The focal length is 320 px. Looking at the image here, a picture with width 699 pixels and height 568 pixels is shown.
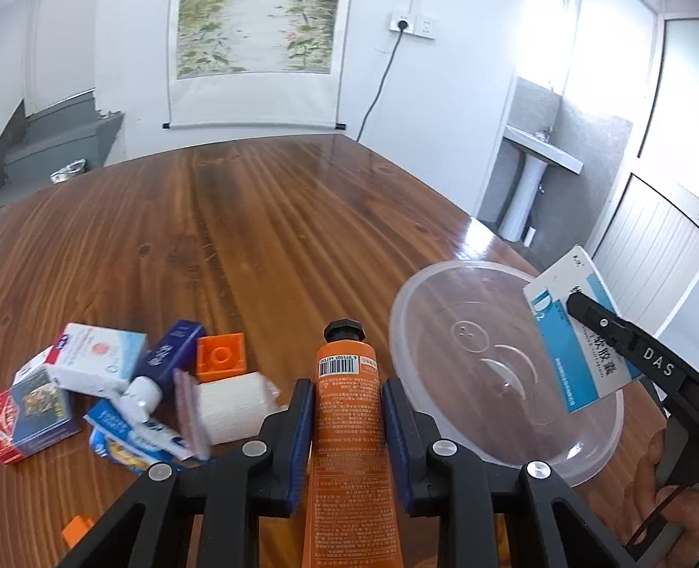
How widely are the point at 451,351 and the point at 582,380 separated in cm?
11.1

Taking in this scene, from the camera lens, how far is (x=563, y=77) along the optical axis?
1.50 metres

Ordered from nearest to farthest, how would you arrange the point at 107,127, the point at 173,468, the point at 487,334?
the point at 173,468, the point at 487,334, the point at 107,127

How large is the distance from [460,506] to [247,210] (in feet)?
1.28

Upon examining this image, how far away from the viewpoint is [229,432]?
15.6cm

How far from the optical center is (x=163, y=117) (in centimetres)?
105.7

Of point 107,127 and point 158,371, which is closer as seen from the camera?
point 158,371

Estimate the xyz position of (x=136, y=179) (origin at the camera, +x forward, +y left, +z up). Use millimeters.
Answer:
(453, 378, 196)

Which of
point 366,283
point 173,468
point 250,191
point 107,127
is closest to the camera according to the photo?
point 173,468

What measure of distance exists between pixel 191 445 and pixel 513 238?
2.34 metres

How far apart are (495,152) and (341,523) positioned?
1381 millimetres

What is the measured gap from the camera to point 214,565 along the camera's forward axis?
0.04 m

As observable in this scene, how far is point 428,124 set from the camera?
1094mm

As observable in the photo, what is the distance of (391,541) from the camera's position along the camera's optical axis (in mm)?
73

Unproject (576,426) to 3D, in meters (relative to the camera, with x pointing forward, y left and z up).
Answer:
(0.187, -0.184, -0.110)

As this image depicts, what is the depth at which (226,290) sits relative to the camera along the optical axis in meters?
0.27

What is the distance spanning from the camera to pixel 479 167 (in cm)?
119.0

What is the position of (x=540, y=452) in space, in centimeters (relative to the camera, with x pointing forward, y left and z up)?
(17.6, -14.0, -11.9)

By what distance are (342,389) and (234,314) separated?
0.536 feet

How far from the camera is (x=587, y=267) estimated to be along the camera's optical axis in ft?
0.61

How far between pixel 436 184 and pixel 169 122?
1.18m

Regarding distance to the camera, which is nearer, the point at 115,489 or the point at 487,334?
the point at 115,489
